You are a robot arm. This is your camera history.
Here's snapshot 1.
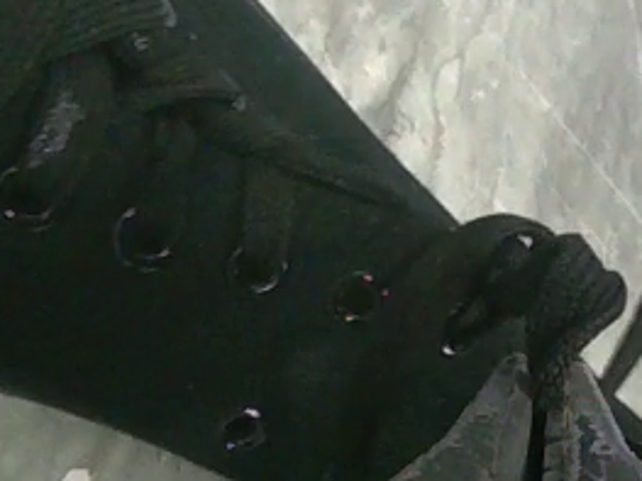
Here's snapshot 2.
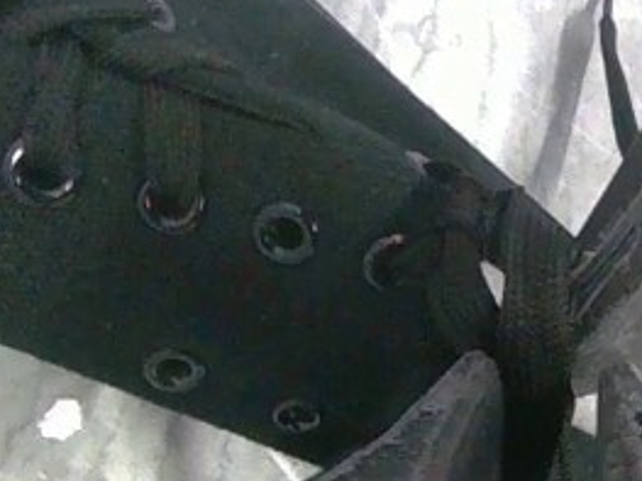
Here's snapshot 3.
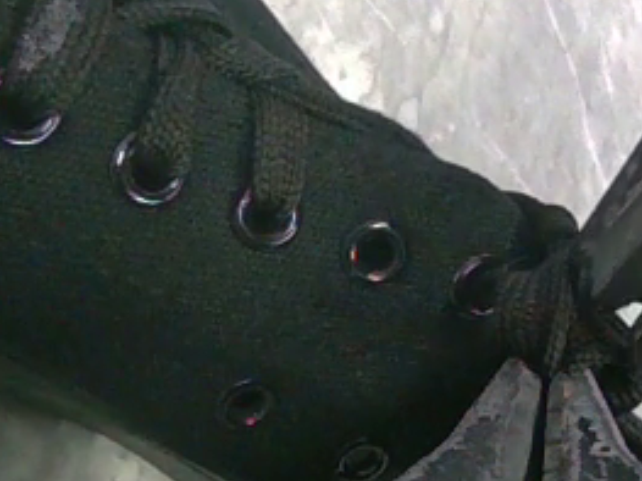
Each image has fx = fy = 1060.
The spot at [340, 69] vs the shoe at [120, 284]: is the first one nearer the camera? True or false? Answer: False
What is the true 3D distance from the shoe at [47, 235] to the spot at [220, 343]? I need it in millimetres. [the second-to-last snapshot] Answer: 28 millimetres
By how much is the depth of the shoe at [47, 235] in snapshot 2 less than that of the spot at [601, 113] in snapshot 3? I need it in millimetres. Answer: 216 millimetres
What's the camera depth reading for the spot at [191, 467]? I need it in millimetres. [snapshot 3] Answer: 152 millimetres
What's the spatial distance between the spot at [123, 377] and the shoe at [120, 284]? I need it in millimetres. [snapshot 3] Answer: 12 millimetres
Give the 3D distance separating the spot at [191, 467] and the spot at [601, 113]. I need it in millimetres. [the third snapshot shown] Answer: 260 millimetres
